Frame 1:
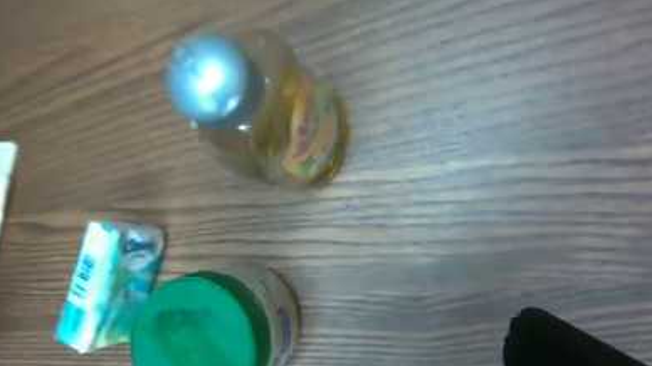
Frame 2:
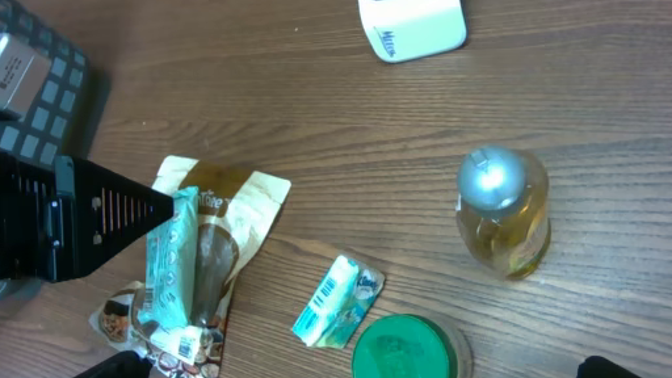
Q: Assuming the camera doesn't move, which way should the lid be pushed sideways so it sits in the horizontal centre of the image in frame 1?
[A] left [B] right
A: [B] right
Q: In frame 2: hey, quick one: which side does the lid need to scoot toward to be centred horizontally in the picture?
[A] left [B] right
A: [A] left
